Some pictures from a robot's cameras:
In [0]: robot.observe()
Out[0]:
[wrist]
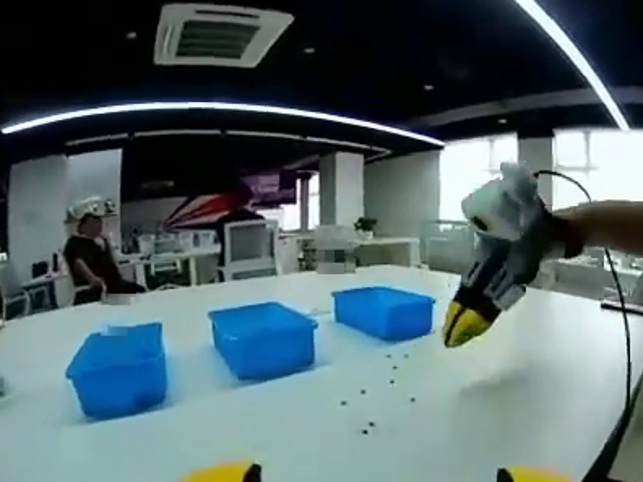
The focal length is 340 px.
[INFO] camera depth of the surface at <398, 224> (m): 5.3
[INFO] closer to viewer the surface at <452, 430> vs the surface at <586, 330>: surface at <452, 430>
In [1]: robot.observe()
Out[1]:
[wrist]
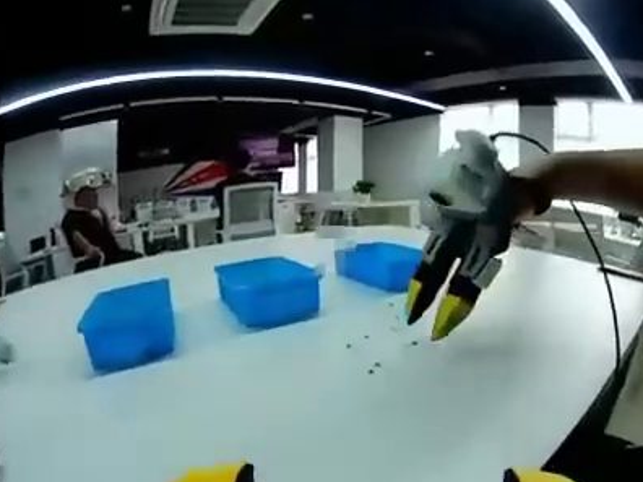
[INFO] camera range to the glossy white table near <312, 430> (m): 0.2
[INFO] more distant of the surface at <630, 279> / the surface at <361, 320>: surface at <630, 279>
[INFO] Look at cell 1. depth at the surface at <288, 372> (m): 0.3
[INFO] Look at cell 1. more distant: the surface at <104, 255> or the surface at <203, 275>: surface at <104, 255>
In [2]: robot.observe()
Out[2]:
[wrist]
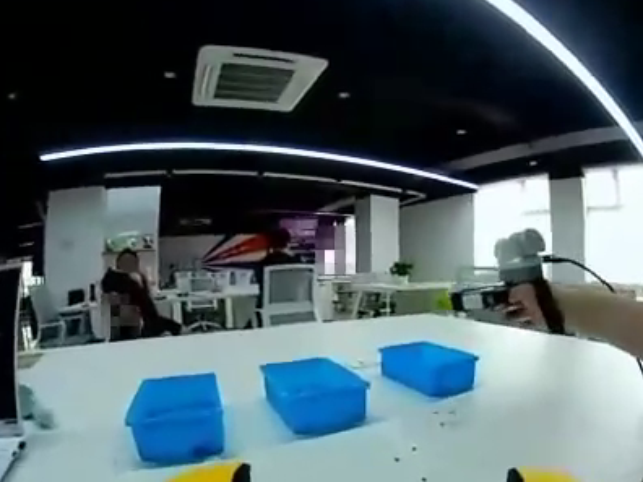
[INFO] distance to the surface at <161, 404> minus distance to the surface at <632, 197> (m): -2.7
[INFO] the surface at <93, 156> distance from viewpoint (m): 3.4
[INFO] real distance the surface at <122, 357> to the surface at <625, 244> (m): 5.0
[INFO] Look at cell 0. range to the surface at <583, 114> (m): 3.4
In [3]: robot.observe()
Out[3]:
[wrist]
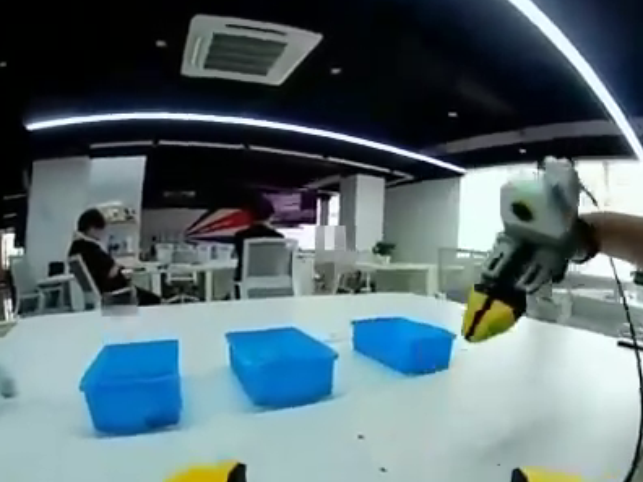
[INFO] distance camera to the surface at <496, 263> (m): 0.3
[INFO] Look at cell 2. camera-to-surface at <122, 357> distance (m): 0.8
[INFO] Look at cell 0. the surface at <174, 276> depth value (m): 4.0
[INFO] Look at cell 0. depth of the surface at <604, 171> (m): 3.3
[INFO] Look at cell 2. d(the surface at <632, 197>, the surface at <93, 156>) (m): 6.7
